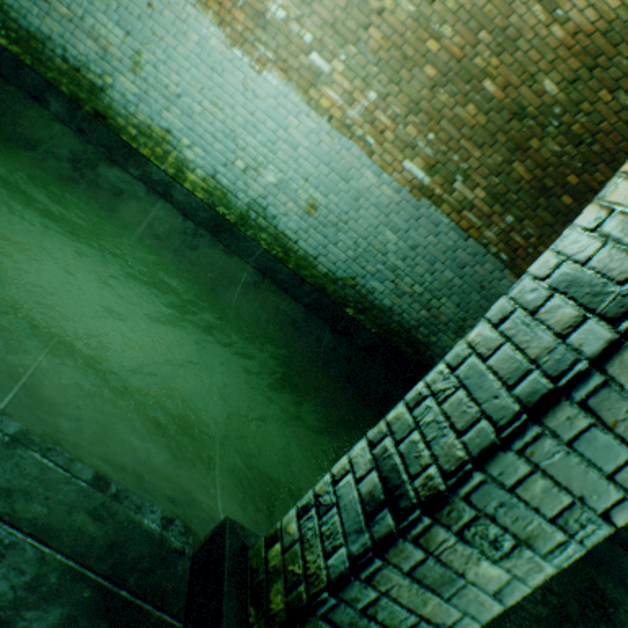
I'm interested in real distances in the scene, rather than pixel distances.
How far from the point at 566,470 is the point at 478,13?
5046mm

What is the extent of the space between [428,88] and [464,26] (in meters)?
0.66

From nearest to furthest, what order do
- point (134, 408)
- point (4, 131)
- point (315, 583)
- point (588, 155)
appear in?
point (315, 583)
point (134, 408)
point (4, 131)
point (588, 155)

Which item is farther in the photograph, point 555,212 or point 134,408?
point 555,212

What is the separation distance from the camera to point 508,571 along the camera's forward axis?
157cm

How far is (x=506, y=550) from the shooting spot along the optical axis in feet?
5.05

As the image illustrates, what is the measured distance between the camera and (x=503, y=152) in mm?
6034

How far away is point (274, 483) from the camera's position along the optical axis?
11.9 feet

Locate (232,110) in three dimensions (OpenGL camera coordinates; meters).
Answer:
(-0.92, 2.27, -5.57)

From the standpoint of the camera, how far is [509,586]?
159cm

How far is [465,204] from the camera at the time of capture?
6.32m

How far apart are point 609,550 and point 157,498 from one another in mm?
8070

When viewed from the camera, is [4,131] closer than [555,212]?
Yes

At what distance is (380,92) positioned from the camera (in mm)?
5657

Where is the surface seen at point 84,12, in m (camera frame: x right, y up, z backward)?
(-2.41, 3.16, -4.98)

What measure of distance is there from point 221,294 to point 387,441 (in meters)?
4.05

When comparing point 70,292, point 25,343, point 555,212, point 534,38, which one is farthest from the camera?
point 555,212

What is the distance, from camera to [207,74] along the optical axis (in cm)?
539

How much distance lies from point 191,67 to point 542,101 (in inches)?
145

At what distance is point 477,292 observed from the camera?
6.83 metres

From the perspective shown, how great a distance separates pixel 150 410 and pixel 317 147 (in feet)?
12.4

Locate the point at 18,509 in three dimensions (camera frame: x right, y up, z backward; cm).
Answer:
(-98, -65, -166)
